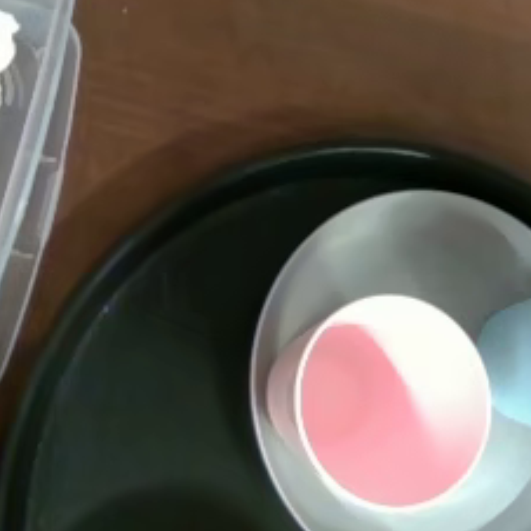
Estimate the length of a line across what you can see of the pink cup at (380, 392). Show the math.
Actual size ≈ 7.6 cm
Endpoints: (318, 327), (463, 480)
Size in the image = √((463 - 318)² + (480 - 327)²) = 211 px
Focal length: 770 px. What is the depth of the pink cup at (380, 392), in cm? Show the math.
Distance from the camera = focal length × actual size / size in the image = 770 × 7.6 / 211 = 27.7 cm
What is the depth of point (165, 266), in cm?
36.2
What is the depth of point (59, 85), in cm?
37.3
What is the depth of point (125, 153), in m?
0.375
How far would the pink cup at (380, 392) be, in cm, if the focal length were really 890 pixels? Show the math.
Distance from the camera = focal length × actual size / size in the image = 890 × 7.6 / 211 = 32.1 cm
